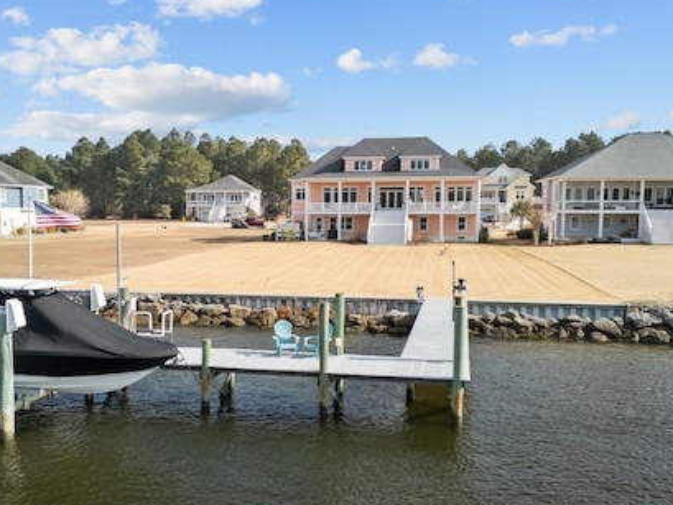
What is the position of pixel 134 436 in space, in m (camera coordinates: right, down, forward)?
(-3.87, 3.53, 12.97)

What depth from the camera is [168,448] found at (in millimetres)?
12448

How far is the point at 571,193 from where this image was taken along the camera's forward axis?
5742cm

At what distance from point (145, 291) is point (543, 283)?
15.9 meters

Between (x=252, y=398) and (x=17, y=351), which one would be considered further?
(x=252, y=398)

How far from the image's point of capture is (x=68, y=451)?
39.7ft

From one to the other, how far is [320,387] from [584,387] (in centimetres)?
657

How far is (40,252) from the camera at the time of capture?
43214mm

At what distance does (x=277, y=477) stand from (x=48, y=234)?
2347 inches

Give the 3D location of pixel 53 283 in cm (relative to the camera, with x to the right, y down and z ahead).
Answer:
(-587, 65, 1397)

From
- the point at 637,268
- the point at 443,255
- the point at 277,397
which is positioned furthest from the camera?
the point at 443,255

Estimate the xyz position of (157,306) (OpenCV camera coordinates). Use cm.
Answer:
(-637, 193, 2420)

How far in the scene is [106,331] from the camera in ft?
45.1

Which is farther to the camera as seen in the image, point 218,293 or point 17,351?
point 218,293

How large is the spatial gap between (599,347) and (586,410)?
6626mm

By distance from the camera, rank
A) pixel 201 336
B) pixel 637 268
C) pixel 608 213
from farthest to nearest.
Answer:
1. pixel 608 213
2. pixel 637 268
3. pixel 201 336

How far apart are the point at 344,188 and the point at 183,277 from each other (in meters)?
28.7

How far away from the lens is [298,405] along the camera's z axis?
15117 mm

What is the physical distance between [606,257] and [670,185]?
1902cm

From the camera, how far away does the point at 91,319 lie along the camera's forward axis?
1386 cm

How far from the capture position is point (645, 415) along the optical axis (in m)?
15.0

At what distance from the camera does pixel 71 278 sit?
95.5 ft
